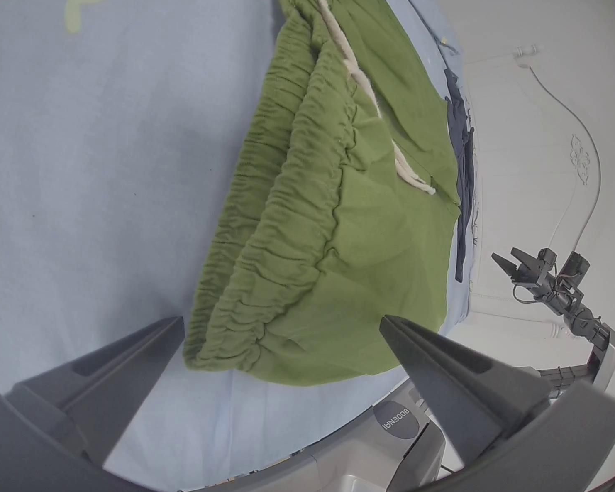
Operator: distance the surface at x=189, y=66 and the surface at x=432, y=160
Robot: Around 0.274m.
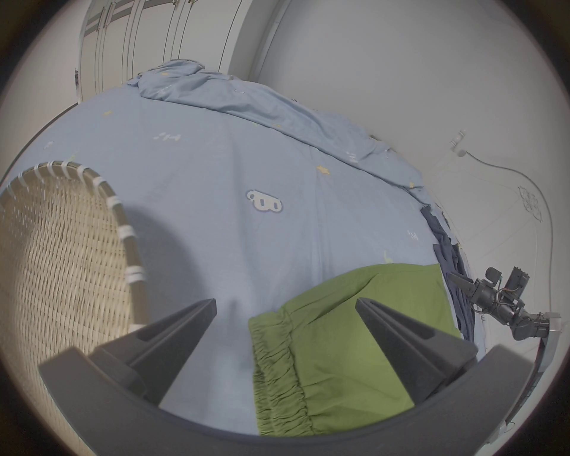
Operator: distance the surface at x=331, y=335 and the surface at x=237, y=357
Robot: Around 0.089m.
